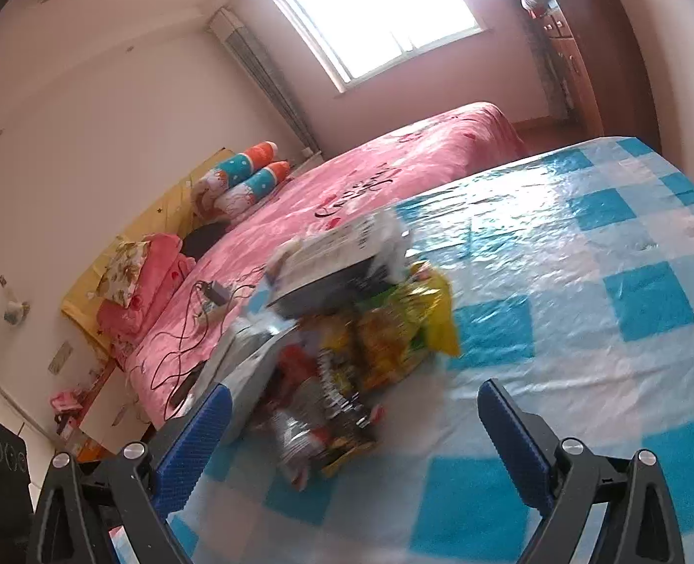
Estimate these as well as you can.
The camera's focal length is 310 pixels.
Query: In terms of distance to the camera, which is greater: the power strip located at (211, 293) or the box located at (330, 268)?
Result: The power strip
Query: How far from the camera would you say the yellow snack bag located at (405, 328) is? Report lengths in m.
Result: 0.192 meters
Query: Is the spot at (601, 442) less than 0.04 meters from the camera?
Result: Nope
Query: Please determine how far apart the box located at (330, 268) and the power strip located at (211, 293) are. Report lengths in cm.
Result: 69.1 centimeters
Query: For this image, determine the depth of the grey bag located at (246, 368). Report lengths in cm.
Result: 22.6 centimeters
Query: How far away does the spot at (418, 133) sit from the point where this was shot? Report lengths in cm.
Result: 122.1 centimeters
